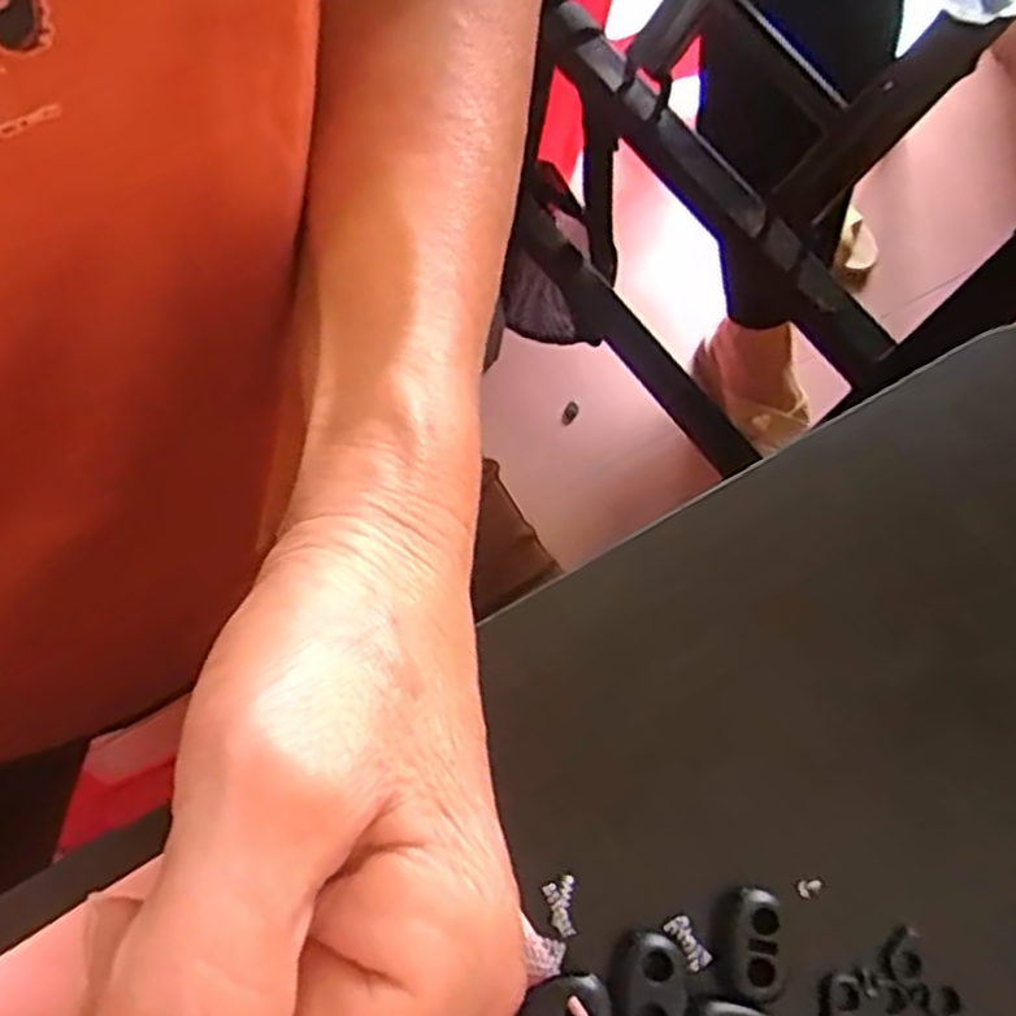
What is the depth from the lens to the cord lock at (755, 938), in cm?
19.1
